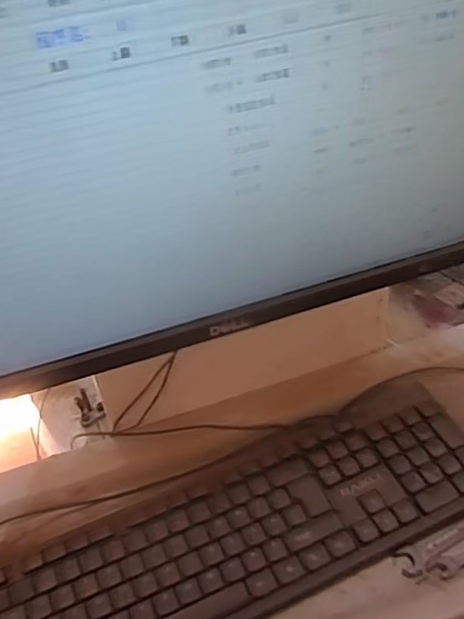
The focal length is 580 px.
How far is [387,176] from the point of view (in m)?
0.375

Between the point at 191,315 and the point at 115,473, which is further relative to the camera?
the point at 115,473

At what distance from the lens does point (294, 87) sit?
0.328 metres

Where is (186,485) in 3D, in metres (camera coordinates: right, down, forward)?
(-0.040, 0.154, 0.496)

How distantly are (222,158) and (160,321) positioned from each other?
11.5cm

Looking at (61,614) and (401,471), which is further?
(401,471)

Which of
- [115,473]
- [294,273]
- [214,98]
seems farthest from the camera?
[115,473]

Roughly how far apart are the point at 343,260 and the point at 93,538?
0.981ft

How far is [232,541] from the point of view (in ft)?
1.498

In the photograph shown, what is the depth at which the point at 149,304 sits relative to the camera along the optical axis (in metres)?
0.384

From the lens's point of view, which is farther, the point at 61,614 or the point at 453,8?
the point at 61,614

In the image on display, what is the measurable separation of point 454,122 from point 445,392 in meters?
0.320

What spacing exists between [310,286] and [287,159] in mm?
92

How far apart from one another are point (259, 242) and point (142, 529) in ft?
0.852

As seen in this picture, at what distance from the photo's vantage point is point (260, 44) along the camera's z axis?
0.312 meters

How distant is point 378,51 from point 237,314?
0.174 meters

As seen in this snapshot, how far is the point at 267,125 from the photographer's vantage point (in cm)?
33.4

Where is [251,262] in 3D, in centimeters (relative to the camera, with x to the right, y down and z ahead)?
(1.3, -3.0, 38.6)

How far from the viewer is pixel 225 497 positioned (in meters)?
0.485

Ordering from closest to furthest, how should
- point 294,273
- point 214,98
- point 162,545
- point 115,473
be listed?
point 214,98
point 294,273
point 162,545
point 115,473

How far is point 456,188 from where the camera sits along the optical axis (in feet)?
1.305

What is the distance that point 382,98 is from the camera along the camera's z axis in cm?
34.8

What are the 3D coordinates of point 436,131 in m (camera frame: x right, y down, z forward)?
(0.126, -0.109, 0.372)
